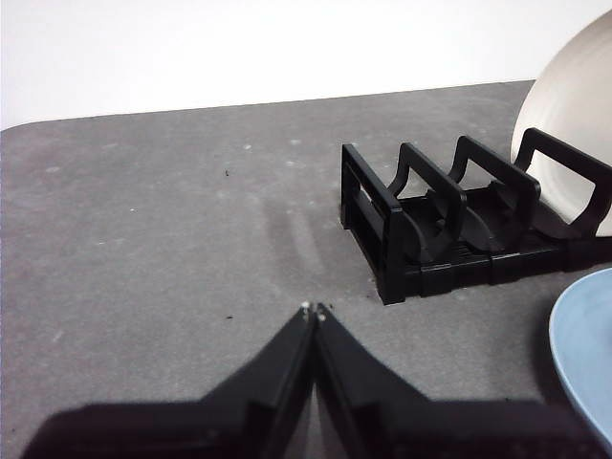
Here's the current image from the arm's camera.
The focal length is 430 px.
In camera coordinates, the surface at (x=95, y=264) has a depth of 359 mm.
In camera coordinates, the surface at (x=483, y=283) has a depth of 324 mm.
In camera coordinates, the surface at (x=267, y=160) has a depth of 541 mm.
